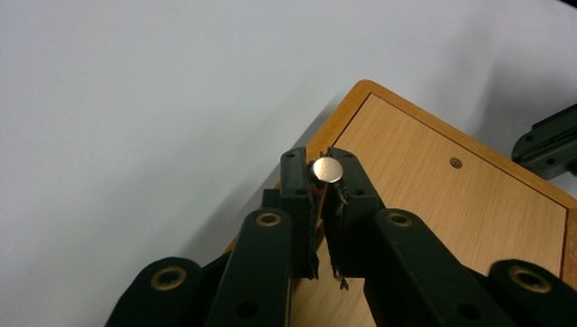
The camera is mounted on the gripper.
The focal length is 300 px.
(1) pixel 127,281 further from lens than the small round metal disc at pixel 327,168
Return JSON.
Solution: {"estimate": true}
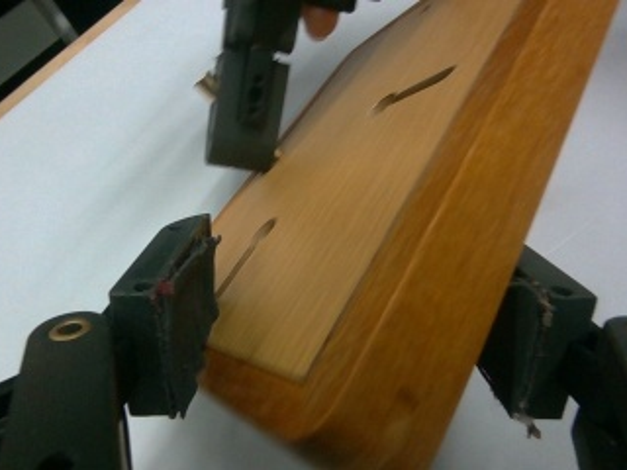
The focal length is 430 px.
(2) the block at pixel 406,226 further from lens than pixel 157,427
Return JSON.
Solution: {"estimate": false}
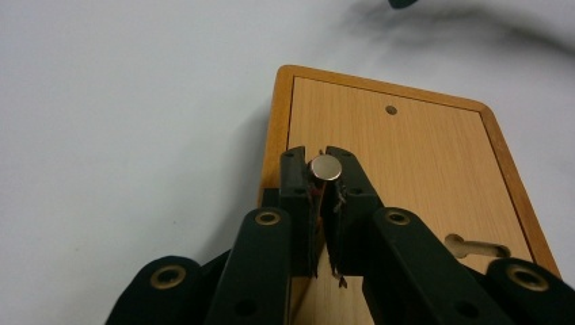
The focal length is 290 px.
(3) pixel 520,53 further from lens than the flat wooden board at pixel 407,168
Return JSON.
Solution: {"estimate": true}
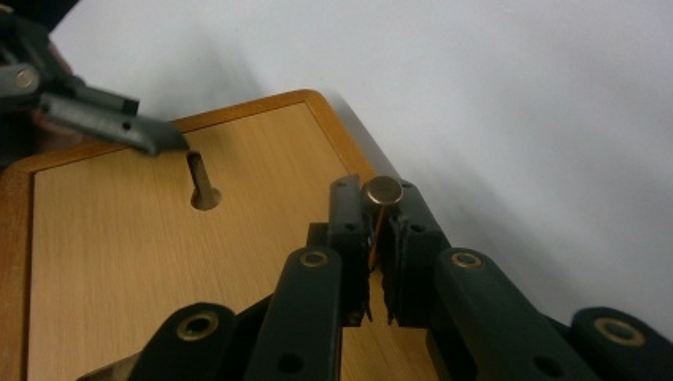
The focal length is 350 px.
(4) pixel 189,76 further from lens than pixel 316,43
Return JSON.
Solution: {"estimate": true}
